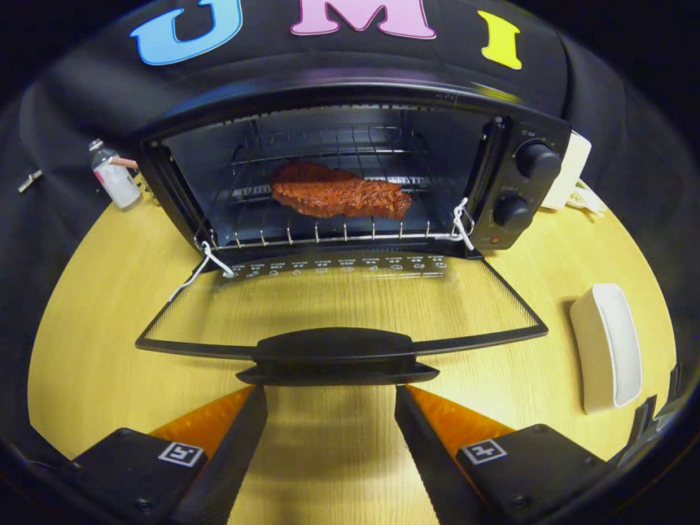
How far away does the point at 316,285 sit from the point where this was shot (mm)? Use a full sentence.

From the lens, the point at 316,285 is about 254 millimeters away.

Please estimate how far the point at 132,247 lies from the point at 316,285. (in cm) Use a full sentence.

The direct distance between the point at 132,247 and the point at 316,285 works out to 32.6 centimeters.

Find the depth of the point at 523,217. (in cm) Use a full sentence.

The camera is separated from the point at 523,217 by 20.4 centimeters.

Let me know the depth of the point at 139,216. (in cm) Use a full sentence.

The z-distance from the camera to the point at 139,216 is 37.7 centimeters.

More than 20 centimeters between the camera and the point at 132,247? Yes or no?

yes

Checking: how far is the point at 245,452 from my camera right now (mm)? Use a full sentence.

The depth of the point at 245,452 is 80 millimeters.

